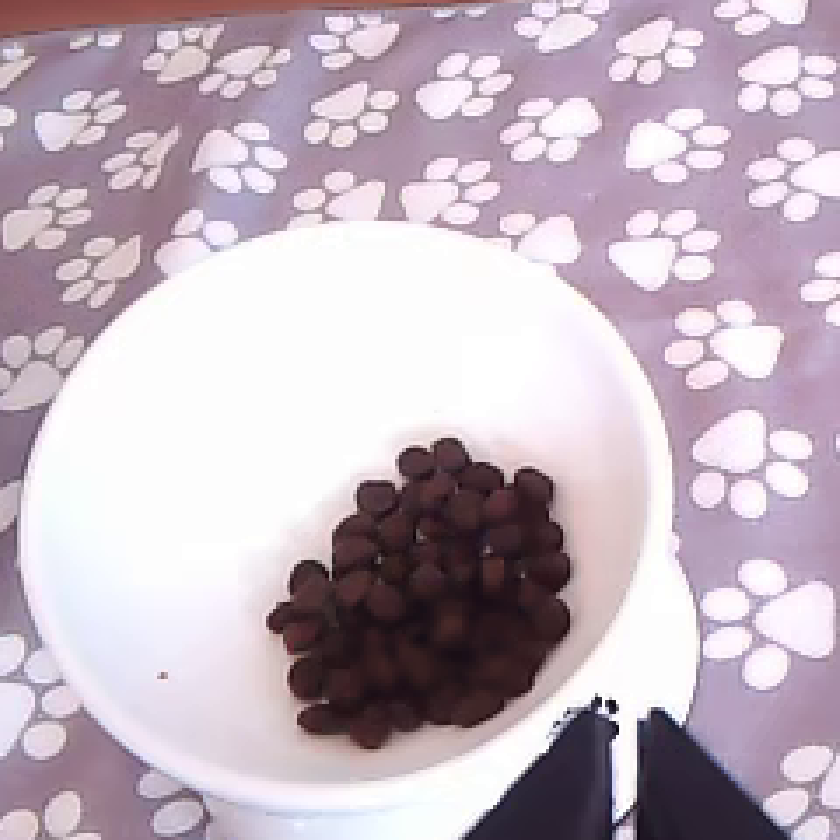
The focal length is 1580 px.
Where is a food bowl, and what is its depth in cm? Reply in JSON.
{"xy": [211, 435], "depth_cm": 35.2}
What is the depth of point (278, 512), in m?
0.36
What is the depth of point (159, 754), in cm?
29.4
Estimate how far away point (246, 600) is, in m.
0.34
